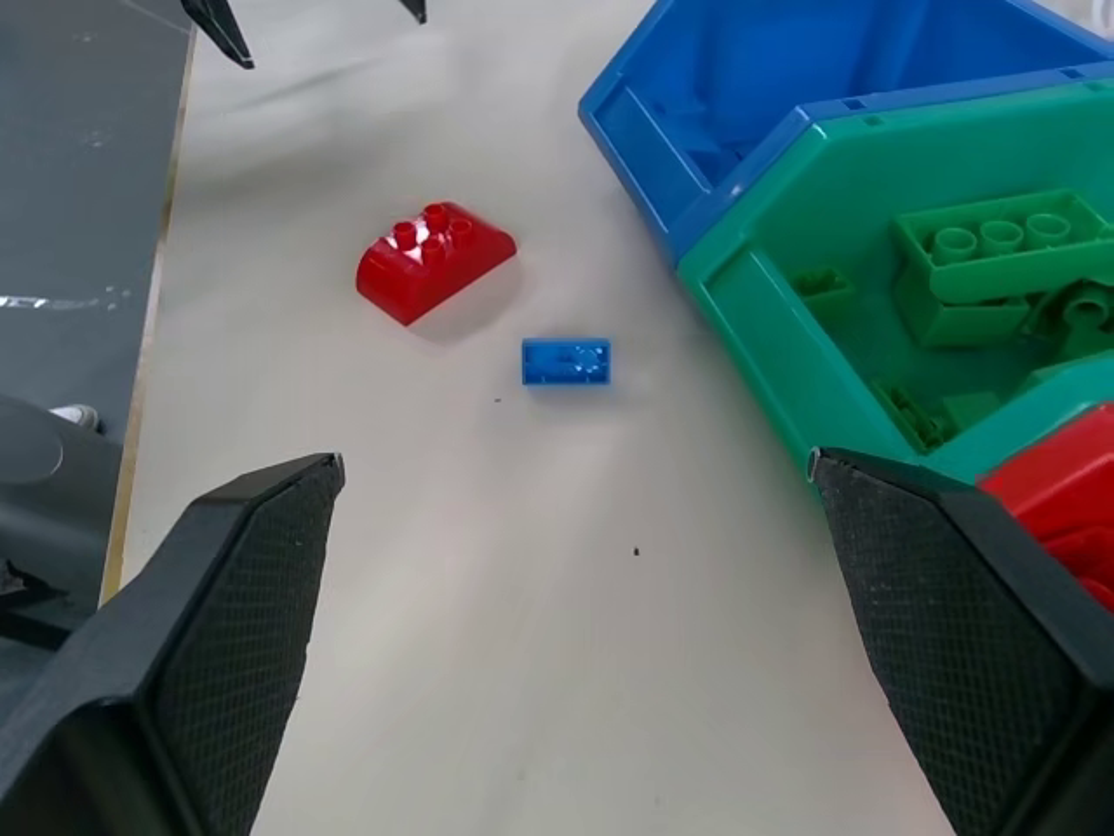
Measured end to end, the red block at (436, 253) is approximately 0.055 m.
Edge to edge, the blue block at (570, 361) spans 0.016 m.
The vector from the blue block at (570, 361) to the red block at (436, 253) has a length of 0.069 m.
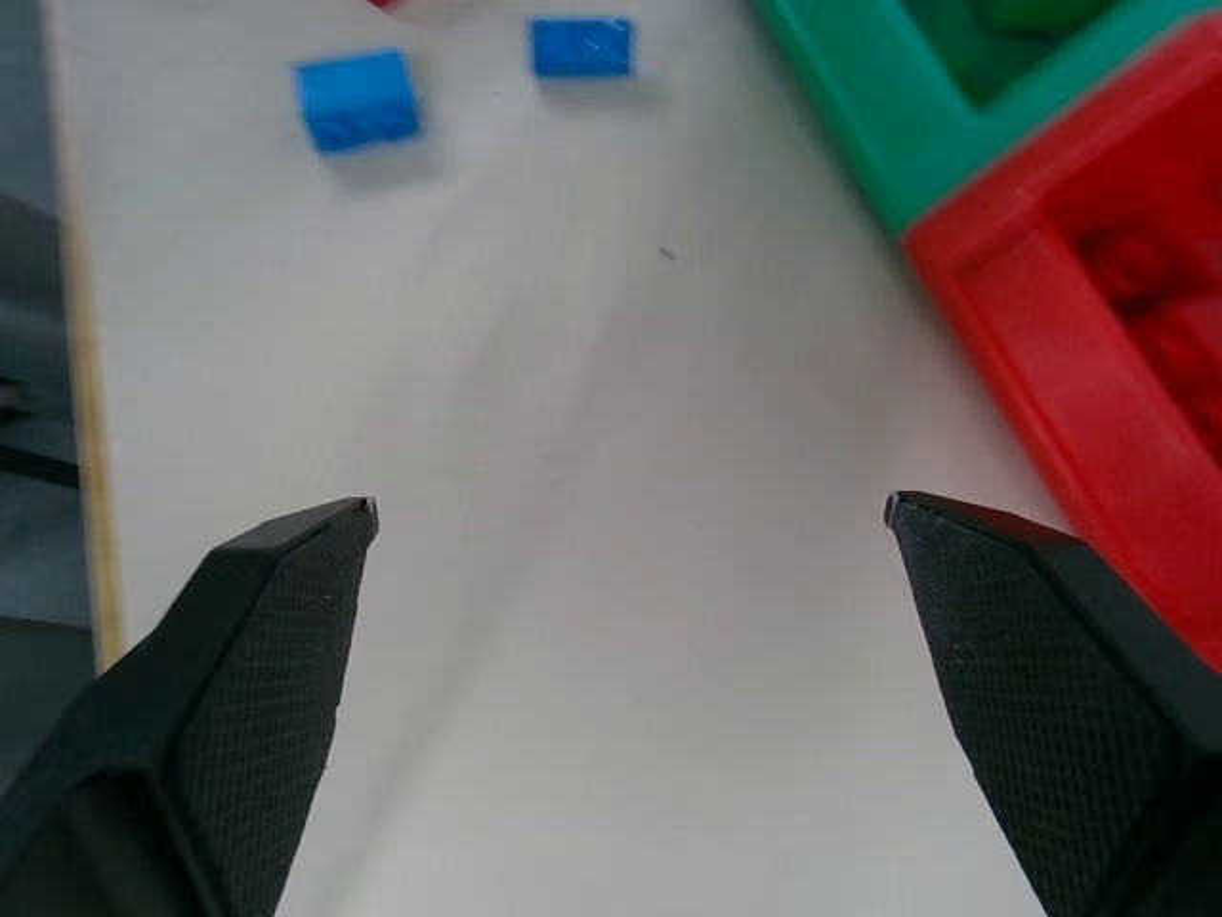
The vector from the blue block at (358, 100) to the red block at (1072, 266) has a length of 0.184 m.
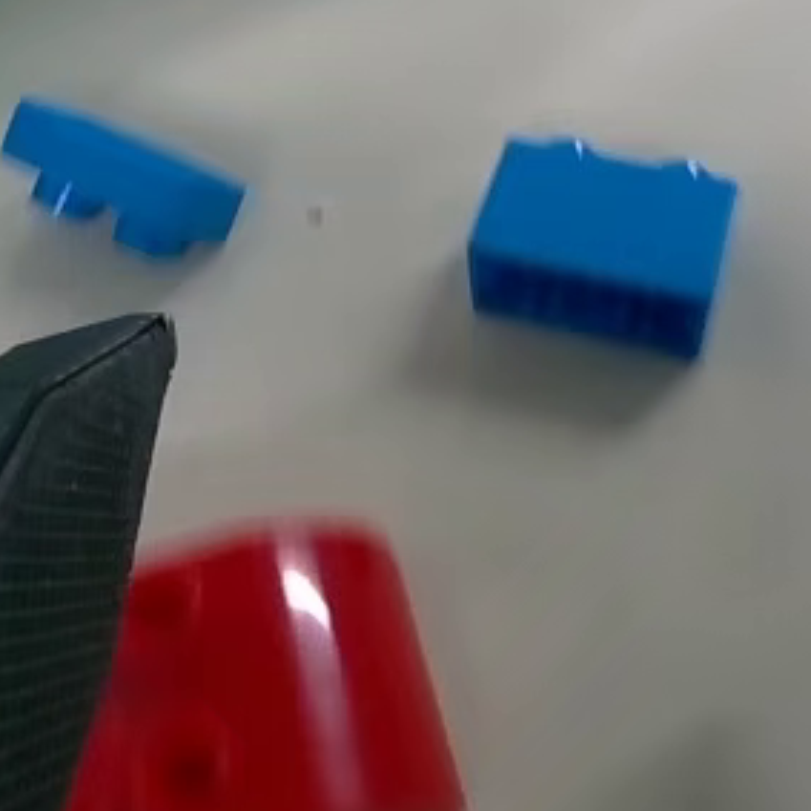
The vector from the rounded red block at (265, 732) to the blue block at (597, 245) has a length of 0.073 m.
